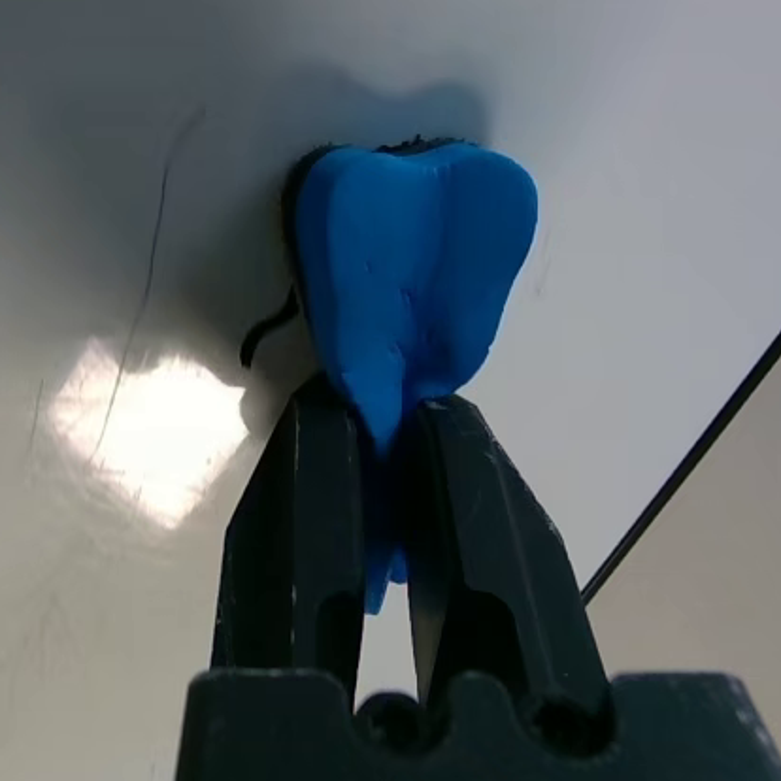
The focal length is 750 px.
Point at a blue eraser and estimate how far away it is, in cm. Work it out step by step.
Location: (414, 272)
Endpoints: (304, 308), (508, 292)
Size in pixels = √((508 - 304)² + (308 - 292)²) = 205 px
Actual size ≈ 3.0 cm
Distance = focal length × actual size / size in pixels = 750 × 3.0 / 205 = 11.0 cm
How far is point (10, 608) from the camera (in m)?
0.15
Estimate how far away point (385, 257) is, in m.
0.10
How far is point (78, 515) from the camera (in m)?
0.14
